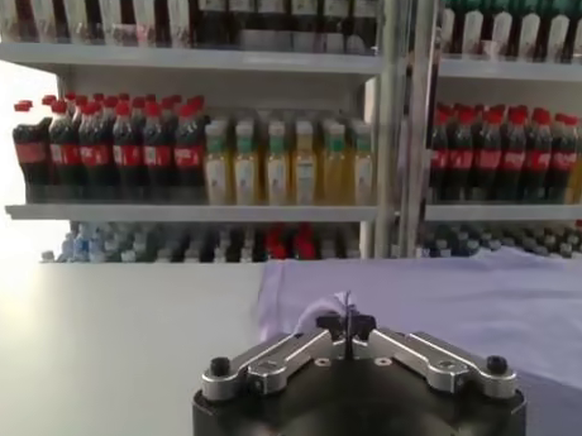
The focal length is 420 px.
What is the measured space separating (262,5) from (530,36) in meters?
0.66

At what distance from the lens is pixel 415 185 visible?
3.020ft

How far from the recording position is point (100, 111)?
1.00 metres

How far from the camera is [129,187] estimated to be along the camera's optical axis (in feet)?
3.37

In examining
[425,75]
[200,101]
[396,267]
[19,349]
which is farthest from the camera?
[200,101]

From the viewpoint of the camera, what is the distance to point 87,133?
97.3 centimetres

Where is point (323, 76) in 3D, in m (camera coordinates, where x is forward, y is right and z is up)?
(1.257, 0.100, 0.432)

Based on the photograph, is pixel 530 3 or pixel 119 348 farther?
pixel 530 3

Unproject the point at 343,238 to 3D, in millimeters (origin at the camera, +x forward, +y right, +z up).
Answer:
(1225, 157, -60)

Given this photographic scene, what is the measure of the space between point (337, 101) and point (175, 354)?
1073 millimetres

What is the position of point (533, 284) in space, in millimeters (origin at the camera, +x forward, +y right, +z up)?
(468, 286, -79)

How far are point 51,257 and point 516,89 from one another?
146.8 centimetres

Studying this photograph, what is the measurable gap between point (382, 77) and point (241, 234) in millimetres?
599

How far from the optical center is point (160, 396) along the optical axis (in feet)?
1.00

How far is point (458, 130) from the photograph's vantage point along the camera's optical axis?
1021 millimetres

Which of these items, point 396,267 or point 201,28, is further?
point 201,28

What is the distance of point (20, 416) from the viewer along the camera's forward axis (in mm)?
289

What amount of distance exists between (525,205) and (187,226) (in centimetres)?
96.0

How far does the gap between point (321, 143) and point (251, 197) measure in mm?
224

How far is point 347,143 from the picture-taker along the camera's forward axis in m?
1.04

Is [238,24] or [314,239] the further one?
[314,239]

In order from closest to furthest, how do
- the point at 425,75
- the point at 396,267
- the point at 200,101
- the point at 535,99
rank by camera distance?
the point at 396,267 → the point at 425,75 → the point at 200,101 → the point at 535,99

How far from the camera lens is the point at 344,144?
1026 millimetres
